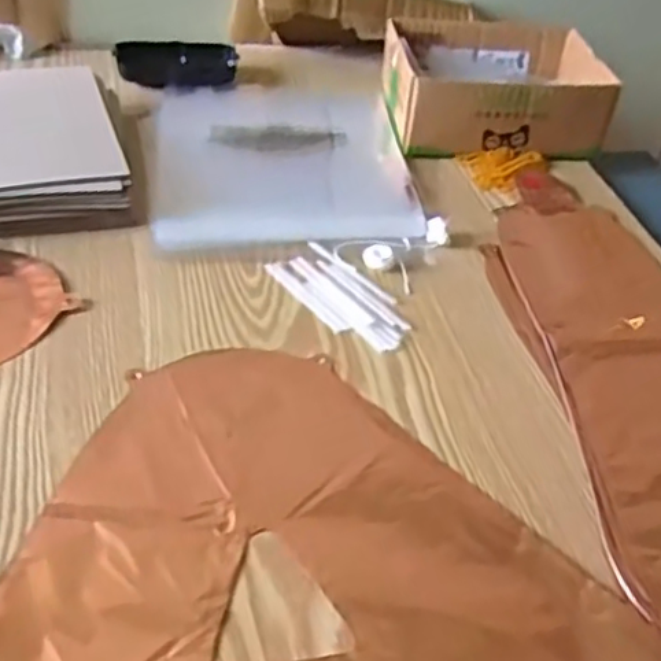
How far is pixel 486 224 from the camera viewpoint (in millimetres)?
621

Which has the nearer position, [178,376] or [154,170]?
[178,376]

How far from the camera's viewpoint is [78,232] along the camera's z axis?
1.867 ft

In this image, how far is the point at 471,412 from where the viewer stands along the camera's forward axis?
1.565 feet

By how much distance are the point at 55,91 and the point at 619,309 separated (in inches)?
18.39

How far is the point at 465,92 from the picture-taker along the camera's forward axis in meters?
0.650

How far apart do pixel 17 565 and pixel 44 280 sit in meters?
0.211

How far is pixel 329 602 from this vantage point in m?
0.379

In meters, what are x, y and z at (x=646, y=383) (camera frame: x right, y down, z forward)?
(0.199, 0.033, 0.494)

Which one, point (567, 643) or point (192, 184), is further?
point (192, 184)

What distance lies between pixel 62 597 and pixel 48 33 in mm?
618

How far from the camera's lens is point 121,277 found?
541mm

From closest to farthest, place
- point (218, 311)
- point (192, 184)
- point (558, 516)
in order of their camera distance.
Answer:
1. point (558, 516)
2. point (218, 311)
3. point (192, 184)

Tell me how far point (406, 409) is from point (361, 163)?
10.62 inches

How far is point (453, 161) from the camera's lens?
0.688m

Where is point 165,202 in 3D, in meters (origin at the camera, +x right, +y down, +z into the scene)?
(-0.127, -0.098, 0.604)

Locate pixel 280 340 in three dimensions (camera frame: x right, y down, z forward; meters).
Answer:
(-0.032, 0.007, 0.512)

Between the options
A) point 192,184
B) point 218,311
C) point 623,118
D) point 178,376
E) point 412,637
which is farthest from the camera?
point 623,118

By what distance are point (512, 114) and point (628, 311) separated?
0.223 metres

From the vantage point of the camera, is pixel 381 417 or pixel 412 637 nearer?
pixel 412 637

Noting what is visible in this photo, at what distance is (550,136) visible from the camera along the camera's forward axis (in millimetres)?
687

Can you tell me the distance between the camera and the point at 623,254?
0.597 meters

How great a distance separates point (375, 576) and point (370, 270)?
9.52 inches
